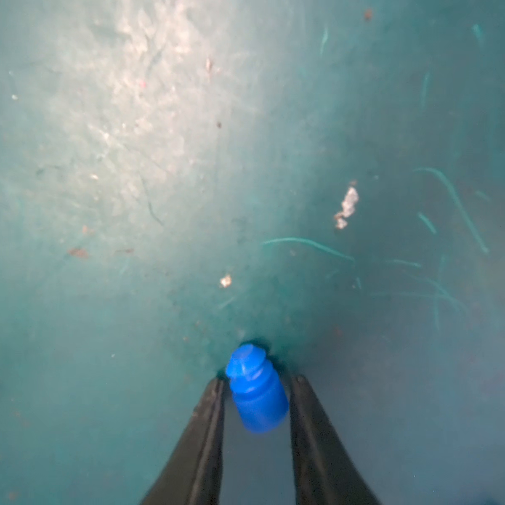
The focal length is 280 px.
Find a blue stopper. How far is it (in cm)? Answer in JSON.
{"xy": [257, 392], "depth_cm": 8.4}
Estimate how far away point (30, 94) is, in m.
0.078
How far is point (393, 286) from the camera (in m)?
0.092
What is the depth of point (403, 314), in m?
0.094
